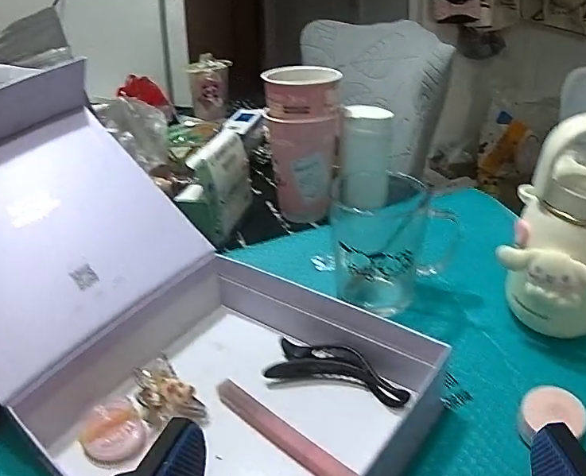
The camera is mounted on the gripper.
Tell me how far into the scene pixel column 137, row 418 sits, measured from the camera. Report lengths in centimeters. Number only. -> 32.6
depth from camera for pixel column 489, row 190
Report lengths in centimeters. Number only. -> 209.2
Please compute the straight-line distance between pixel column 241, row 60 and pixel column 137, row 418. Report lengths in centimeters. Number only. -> 395.4
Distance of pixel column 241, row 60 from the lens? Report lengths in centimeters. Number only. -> 391.6
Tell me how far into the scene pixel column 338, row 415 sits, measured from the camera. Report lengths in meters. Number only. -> 0.331
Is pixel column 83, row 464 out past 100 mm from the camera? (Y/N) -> Y
